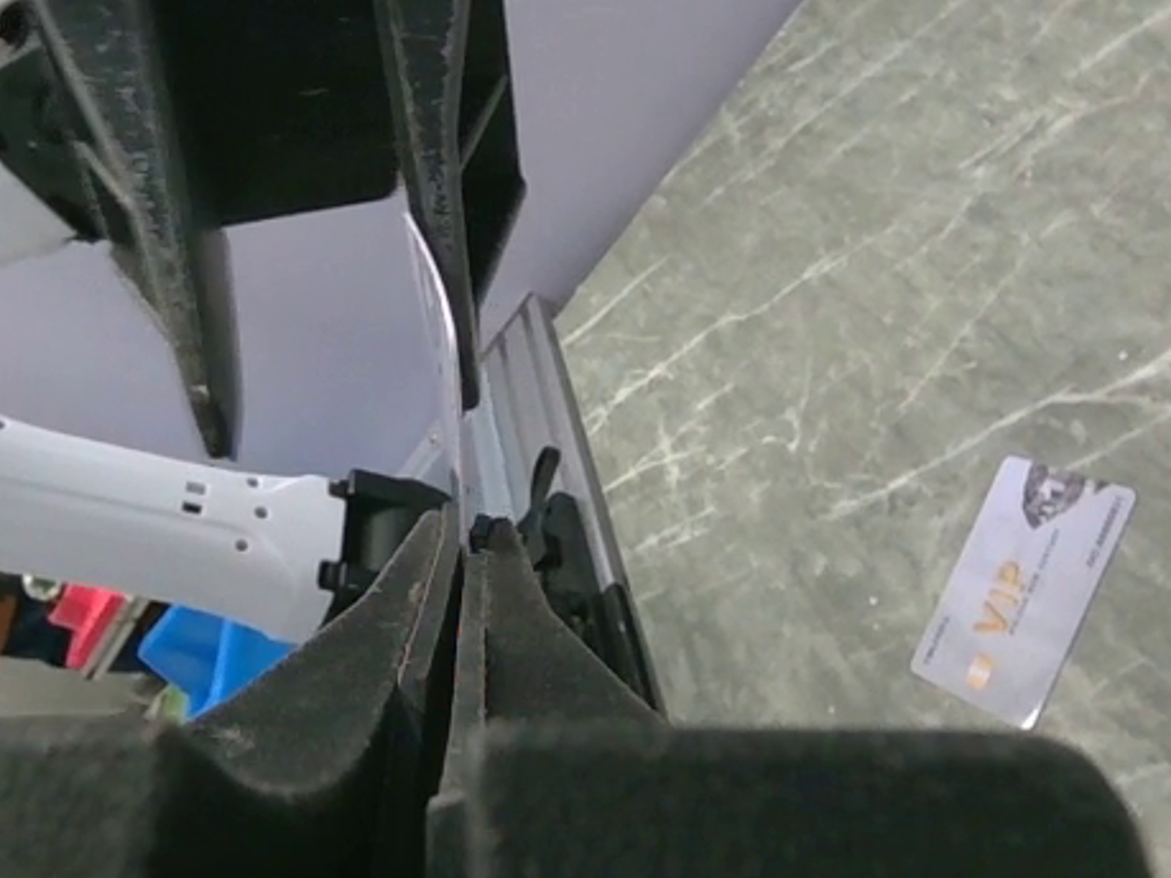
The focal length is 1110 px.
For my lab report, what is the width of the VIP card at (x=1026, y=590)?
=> 4.8 centimeters
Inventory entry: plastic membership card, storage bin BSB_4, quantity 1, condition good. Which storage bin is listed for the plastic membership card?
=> Bin BSB_4
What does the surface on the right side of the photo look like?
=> It is a grey-green surface with pale, marble-like veins.
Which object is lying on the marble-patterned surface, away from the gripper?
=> A silvery-white card is lying on the marble-patterned surface.
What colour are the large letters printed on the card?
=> The large letters are orange-gold.
